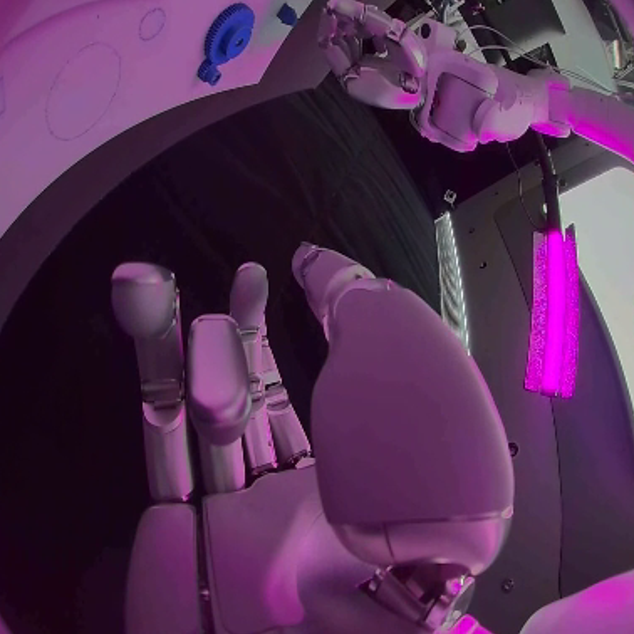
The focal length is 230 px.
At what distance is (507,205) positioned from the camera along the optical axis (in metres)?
1.779

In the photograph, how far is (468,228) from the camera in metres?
2.171

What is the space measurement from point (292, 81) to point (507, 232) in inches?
88.69

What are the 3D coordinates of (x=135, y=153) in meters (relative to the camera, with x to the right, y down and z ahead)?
(-0.209, -0.155, 0.188)

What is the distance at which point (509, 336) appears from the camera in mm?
1324

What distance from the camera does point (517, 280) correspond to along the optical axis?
4.665 ft

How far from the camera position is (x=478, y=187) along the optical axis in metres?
2.224

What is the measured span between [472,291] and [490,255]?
1.172 ft

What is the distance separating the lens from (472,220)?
2175 millimetres

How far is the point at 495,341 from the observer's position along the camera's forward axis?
4.611 ft

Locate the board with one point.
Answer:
(72,101)

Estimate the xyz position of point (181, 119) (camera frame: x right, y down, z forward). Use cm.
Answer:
(-17.8, -21.4, 23.0)

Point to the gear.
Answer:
[225, 34]

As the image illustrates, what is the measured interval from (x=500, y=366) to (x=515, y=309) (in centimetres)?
40.1

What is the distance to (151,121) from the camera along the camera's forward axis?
17.8 centimetres
